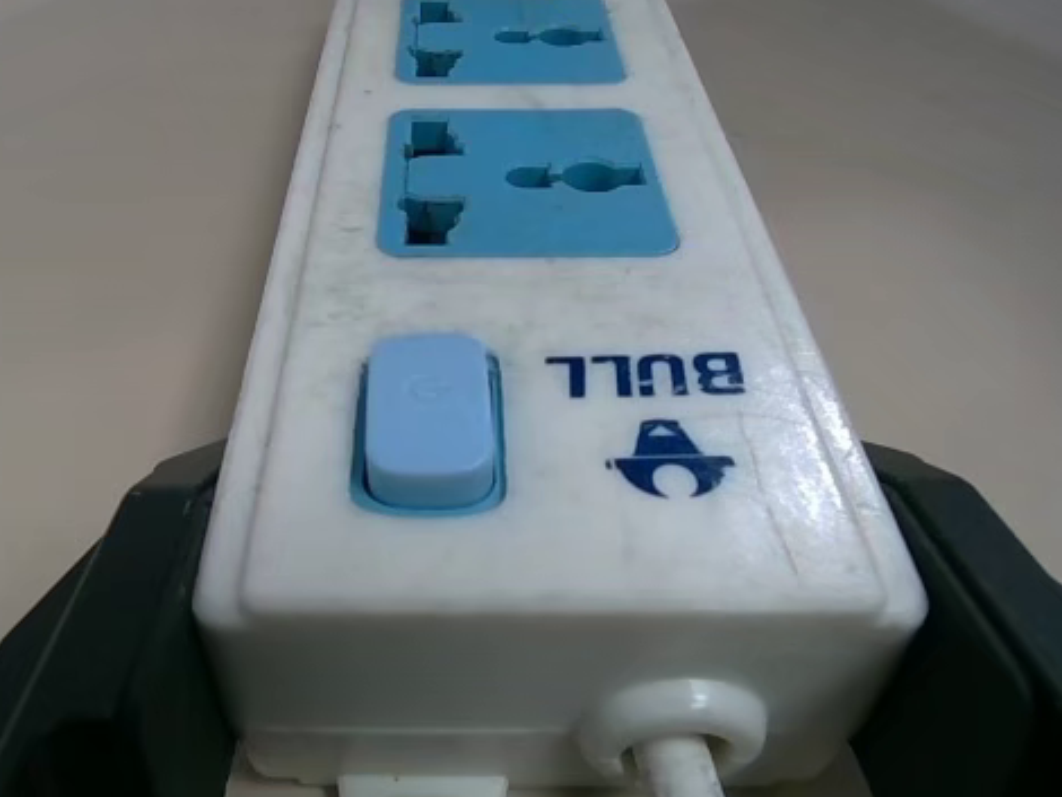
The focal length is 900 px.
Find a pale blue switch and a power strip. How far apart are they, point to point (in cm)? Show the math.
Pale blue switch: at (428, 380), depth ≈ 7.7 cm
Power strip: at (554, 518), depth ≈ 7.1 cm
Gap across the image ≈ 1.5 cm
Depth gap = 7.7 − 7.1 = 0.6 cm
Straight-line distance = √(gap across the image² + depth gap²) = √(1.5² + 0.6²) = 1.6 cm
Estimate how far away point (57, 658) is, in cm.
6.3
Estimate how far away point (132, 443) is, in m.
0.129
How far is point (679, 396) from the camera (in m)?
0.079
